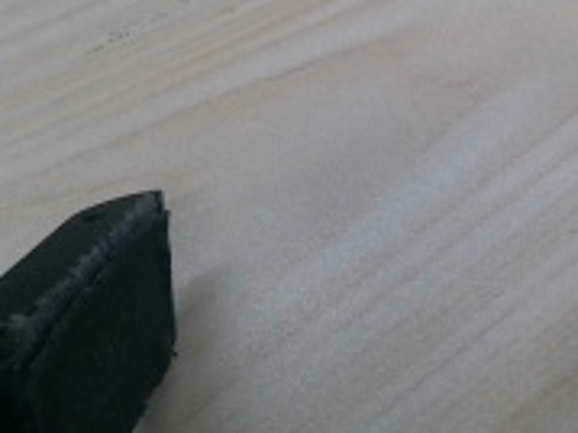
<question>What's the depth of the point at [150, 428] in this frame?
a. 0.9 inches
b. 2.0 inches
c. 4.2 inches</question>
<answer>c</answer>
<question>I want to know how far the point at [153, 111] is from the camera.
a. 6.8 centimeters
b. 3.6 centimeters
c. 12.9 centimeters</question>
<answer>c</answer>
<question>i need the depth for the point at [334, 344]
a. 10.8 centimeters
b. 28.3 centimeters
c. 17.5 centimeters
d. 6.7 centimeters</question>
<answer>a</answer>
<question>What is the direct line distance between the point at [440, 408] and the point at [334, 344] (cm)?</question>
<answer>1.8 centimeters.</answer>
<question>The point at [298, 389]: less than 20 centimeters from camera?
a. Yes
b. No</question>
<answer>a</answer>
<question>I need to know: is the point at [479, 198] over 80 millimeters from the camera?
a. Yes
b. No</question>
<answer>a</answer>
